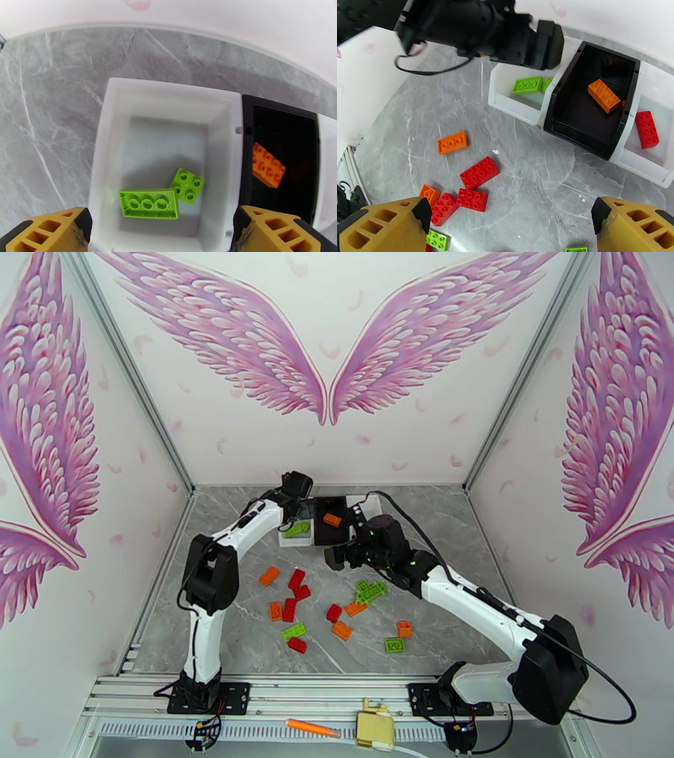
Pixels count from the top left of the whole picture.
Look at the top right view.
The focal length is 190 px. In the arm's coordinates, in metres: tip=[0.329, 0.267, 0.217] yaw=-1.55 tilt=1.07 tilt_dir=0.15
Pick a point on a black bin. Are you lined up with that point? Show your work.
Black bin: pixel (582, 138)
Spot straight below the gripper: (544, 219)
Offset right in the picture ~ 0.069 m
Offset up in the picture ~ 0.113 m
Picture right, in the arm's axes = (cos(yaw), sin(yaw)) = (cos(-1.55), sin(-1.55)) = (0.021, -1.000)
Picture up, in the arm's axes = (-sin(yaw), cos(yaw)) = (1.000, 0.021)
Move = offset right * picture right + offset up * picture up = 0.069 * (0.021, -1.000) + 0.113 * (1.000, 0.021) = (0.114, -0.067) m
New position = tip + move = (0.329, 0.267) + (0.114, -0.067) = (0.443, 0.200) m
Distance to move = sqrt(0.114**2 + (-0.067)**2) = 0.132 m
Lined up (within 0.02 m)? 0.132 >= 0.02, so no
